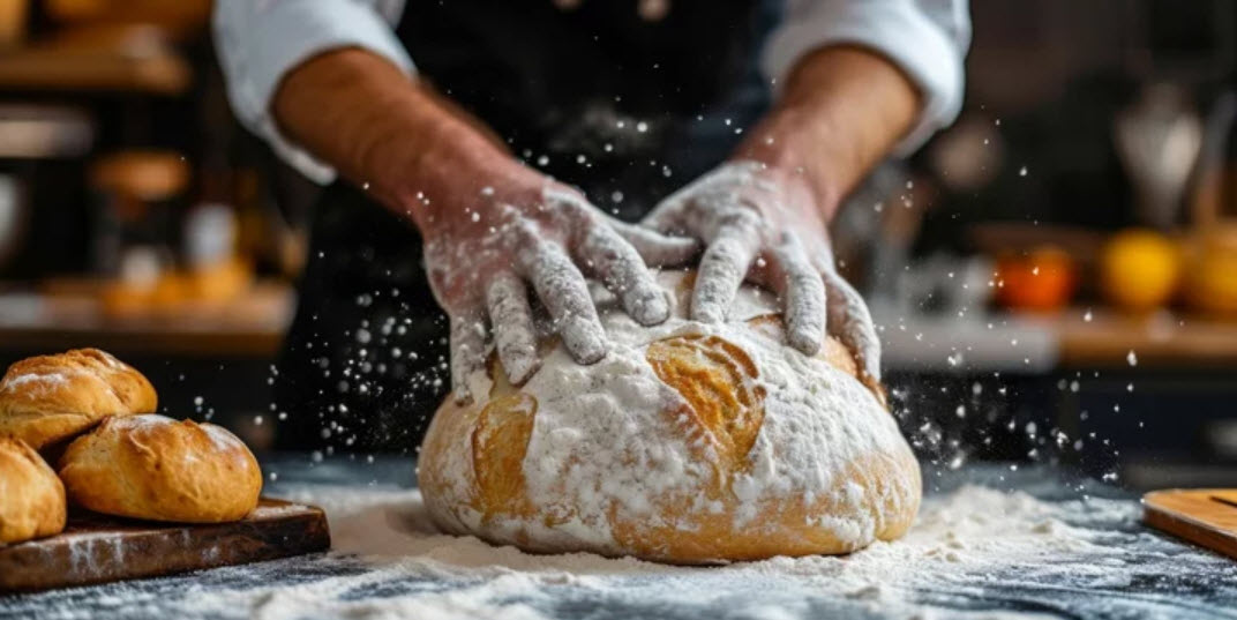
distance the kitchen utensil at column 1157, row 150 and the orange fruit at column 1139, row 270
about 0.6 feet
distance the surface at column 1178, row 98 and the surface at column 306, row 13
about 3.9 feet
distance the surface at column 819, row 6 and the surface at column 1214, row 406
about 2.3 feet
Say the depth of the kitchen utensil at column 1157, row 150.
about 7.5 feet
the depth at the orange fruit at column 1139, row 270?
about 7.1 feet
